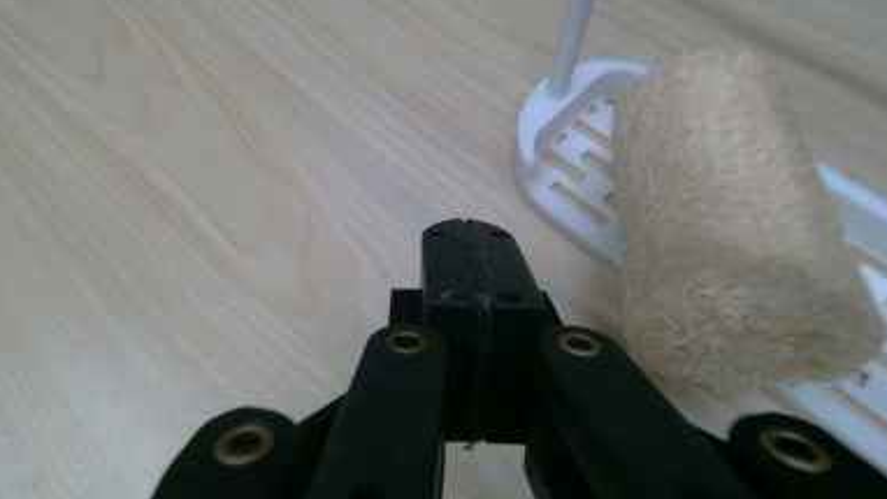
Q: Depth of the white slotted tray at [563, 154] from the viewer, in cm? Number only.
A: 17.9
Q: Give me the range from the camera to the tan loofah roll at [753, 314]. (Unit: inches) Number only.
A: 4.2
